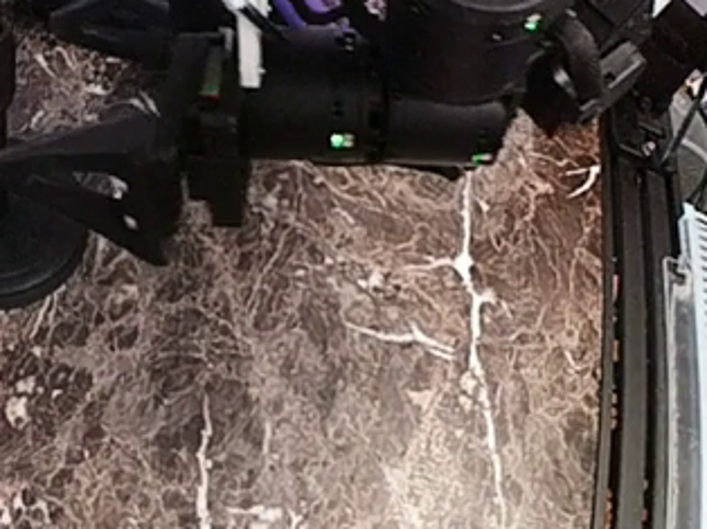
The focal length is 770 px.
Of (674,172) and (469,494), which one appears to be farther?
(674,172)

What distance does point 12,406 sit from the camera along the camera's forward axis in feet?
1.17

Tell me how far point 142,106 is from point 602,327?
0.34m

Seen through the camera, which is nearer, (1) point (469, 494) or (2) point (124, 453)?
(2) point (124, 453)

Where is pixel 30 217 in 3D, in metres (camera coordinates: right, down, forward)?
(-0.175, -0.024, 0.394)

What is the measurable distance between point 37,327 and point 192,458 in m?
0.11

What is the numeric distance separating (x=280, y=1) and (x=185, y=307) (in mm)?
261

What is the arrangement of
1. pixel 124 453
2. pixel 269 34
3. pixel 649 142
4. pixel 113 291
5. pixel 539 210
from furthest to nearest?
pixel 649 142 → pixel 539 210 → pixel 113 291 → pixel 124 453 → pixel 269 34

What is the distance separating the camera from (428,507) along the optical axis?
0.41m

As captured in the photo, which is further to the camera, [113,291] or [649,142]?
[649,142]

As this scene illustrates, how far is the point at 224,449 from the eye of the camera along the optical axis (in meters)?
0.39

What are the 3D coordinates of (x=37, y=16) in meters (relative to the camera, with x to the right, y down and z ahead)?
(-0.218, -0.171, 0.485)

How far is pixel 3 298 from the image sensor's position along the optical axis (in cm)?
37.2

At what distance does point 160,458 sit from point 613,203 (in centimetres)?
40.1

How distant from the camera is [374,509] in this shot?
1.305ft

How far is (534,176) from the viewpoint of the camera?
0.58 meters

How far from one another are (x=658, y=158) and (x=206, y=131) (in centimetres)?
48.6

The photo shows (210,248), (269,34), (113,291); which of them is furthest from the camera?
(210,248)

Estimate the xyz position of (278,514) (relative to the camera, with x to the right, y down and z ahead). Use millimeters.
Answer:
(-36, 127, 378)

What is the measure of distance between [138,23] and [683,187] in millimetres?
495

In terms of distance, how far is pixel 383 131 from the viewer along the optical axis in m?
0.30

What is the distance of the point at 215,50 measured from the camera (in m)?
0.28

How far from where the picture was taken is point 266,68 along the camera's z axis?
0.942 ft
